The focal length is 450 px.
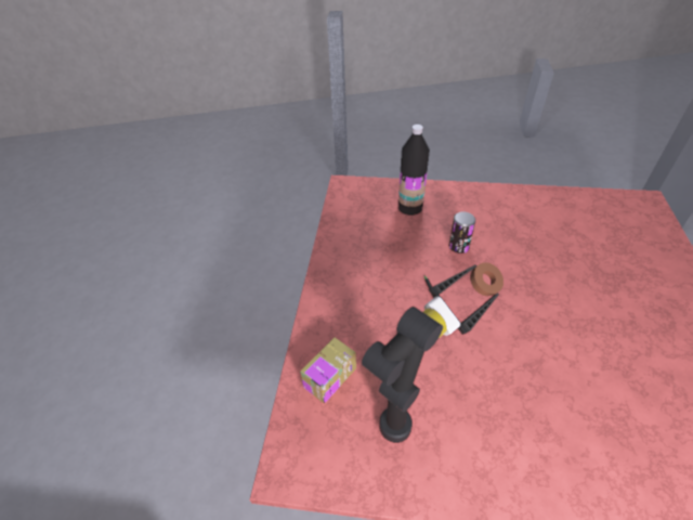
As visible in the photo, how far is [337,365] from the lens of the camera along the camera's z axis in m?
1.057

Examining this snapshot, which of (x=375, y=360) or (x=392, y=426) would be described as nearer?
(x=375, y=360)

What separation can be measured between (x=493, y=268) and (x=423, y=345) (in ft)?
1.031

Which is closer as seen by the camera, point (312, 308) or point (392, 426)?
point (392, 426)

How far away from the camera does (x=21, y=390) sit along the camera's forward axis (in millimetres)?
2132

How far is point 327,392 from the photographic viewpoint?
3.479 feet

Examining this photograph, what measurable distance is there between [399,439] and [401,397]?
0.174m

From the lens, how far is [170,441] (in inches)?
76.37

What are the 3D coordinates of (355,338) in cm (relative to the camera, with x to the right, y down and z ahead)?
(2.5, 21.1, 120.2)

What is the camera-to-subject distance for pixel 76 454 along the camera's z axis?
75.34 inches

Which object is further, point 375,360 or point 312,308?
point 312,308

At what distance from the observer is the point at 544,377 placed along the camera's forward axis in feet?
3.628

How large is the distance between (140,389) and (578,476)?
188.2 cm

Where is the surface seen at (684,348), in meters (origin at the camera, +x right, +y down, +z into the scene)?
(0.869, 0.227, 1.150)

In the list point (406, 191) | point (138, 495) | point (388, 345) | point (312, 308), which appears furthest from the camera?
point (138, 495)

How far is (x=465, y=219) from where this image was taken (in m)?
1.337

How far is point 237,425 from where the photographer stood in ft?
6.499

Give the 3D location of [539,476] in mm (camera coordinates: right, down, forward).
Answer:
(409, 457, 948)

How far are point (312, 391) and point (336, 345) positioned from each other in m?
0.124

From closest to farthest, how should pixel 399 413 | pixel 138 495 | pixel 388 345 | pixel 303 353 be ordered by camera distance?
1. pixel 388 345
2. pixel 399 413
3. pixel 303 353
4. pixel 138 495

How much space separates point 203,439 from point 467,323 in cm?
148.8

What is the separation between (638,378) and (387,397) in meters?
0.665

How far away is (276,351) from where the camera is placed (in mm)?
2238
